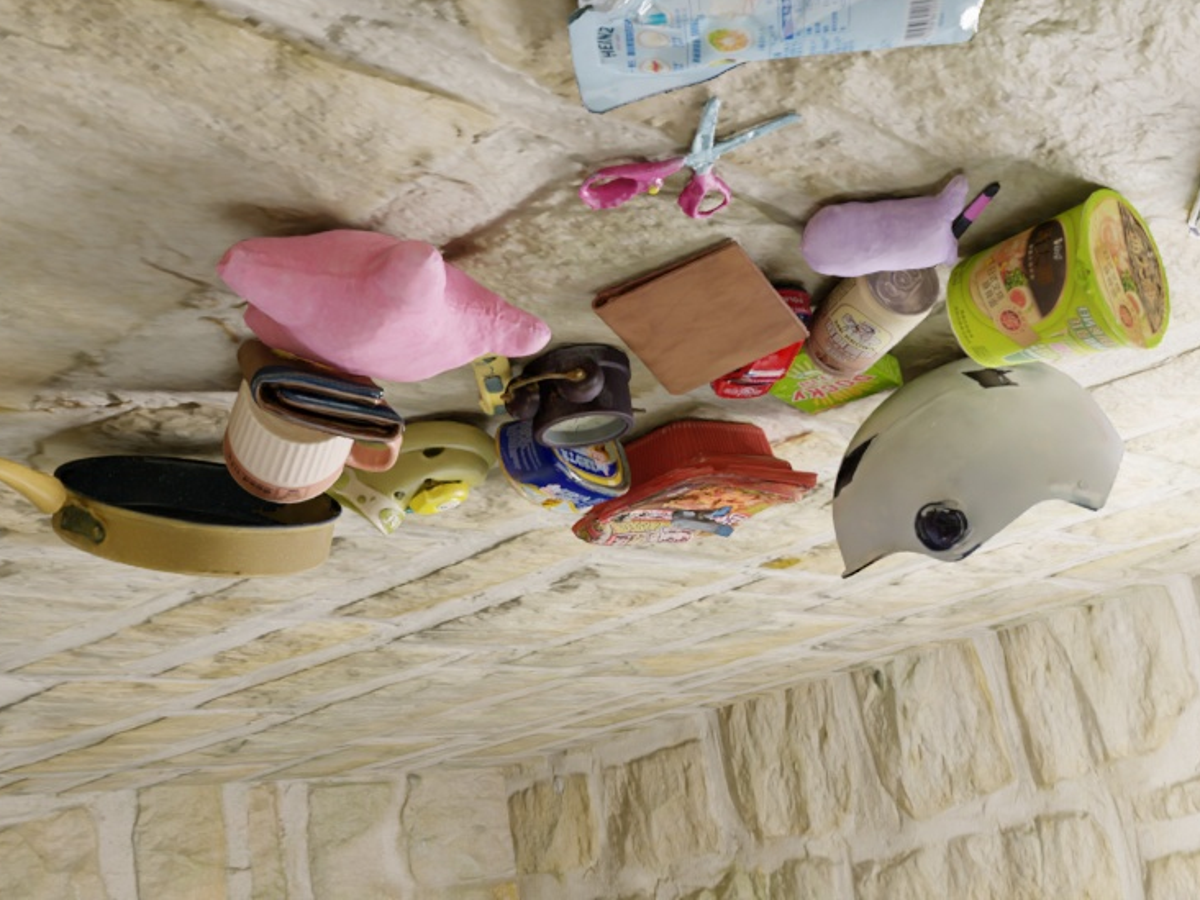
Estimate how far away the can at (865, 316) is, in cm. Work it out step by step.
Opposite edges: (820, 370), (935, 267)
True size ≈ 10.8 cm
Size in the image = sqrt((935 - 820)^2 + (370 - 267)^2) = 154 px
Focal length ≈ 1500 px
Distance = focal length * true size / size in the image = 1500 * 10.8 / 154 = 105.2 cm
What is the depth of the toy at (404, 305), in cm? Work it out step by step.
Opposite edges: (218, 269), (550, 338)
True size ≈ 19.7 cm
Size in the image = sqrt((550 - 218)^2 + (338 - 269)^2) = 339 px
Distance = focal length * true size / size in the image = 1500 * 19.7 / 339 = 87.2 cm
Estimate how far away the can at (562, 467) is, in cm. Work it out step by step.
Opposite edges: (497, 453), (630, 481)
True size ≈ 11.1 cm
Size in the image = sqrt((630 - 497)^2 + (481 - 453)^2) = 136 px
Distance = focal length * true size / size in the image = 1500 * 11.1 / 136 = 122.4 cm
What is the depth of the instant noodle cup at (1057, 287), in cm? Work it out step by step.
Opposite edges: (946, 285), (1168, 285)
True size ≈ 15.2 cm
Size in the image = 1168 - 946 = 222 px
Distance = focal length * true size / size in the image = 1500 * 15.2 / 222 = 102.7 cm
